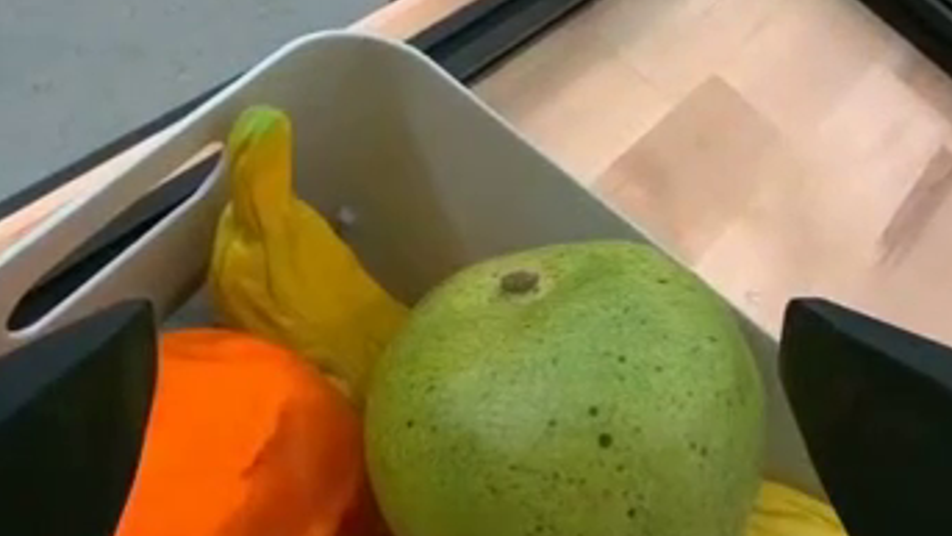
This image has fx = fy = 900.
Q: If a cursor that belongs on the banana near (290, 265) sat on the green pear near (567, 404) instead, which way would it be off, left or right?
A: Right.
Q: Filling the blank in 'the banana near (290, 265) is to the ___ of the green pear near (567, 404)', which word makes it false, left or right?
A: Right.
